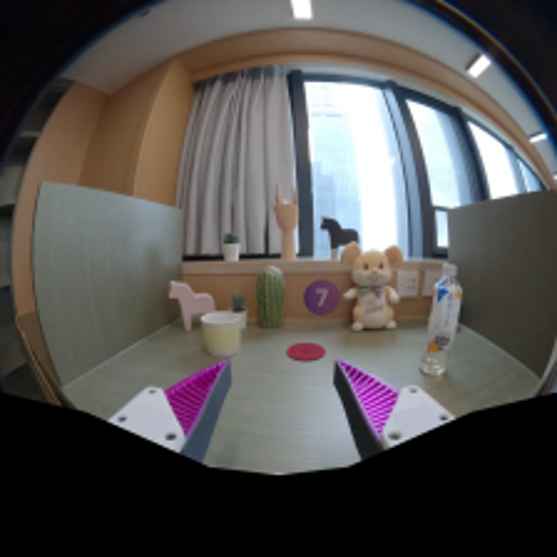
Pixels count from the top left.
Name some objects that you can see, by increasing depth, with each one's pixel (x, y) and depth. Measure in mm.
1. clear plastic bottle: [448, 294]; 291 mm
2. pale yellow cup: [222, 331]; 446 mm
3. red round coaster: [299, 351]; 481 mm
4. plush mouse toy: [371, 272]; 563 mm
5. pink horse figurine: [192, 304]; 621 mm
6. green cactus decoration: [269, 284]; 625 mm
7. small potted plant: [237, 299]; 643 mm
8. purple round sign: [322, 297]; 703 mm
9. black horse figurine: [339, 237]; 728 mm
10. small potted plant: [230, 239]; 729 mm
11. wooden hand model: [287, 215]; 770 mm
12. gray curtain: [237, 147]; 960 mm

